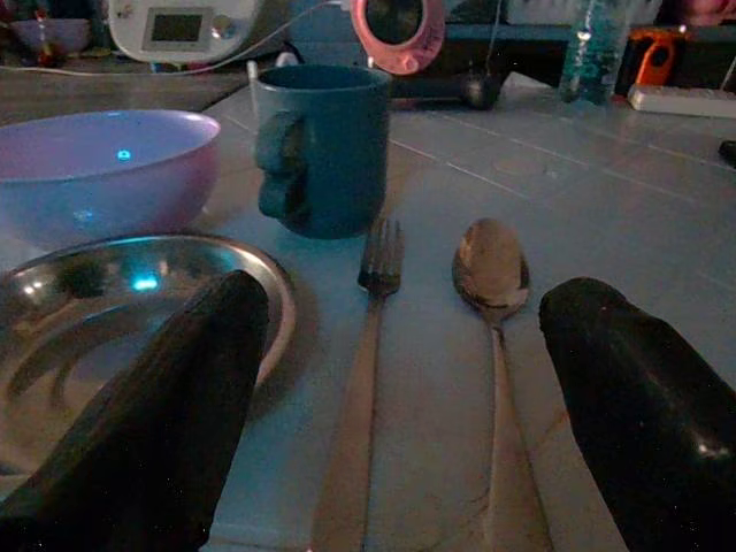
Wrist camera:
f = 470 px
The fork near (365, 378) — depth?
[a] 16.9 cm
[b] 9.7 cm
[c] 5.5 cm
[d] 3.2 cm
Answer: [a] 16.9 cm
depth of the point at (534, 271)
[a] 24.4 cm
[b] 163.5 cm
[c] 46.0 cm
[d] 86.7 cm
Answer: [a] 24.4 cm
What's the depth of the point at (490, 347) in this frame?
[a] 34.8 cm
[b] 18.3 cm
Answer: [b] 18.3 cm
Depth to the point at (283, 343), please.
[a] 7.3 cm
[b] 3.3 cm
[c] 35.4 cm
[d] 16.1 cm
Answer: [d] 16.1 cm
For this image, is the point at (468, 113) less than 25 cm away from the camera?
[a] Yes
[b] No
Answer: [b] No
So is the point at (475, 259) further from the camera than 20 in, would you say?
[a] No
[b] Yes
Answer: [a] No
